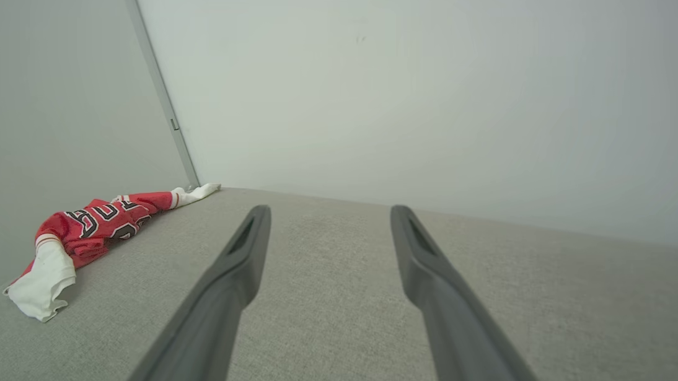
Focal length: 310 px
- more distant of the surface at [237, 168] / the surface at [264, 354]: The surface at [237, 168].
- more distant of the surface at [547, 289] / the surface at [582, 74]: The surface at [582, 74].
- more distant of the surface at [418, 280] / the surface at [303, 364]: The surface at [303, 364].
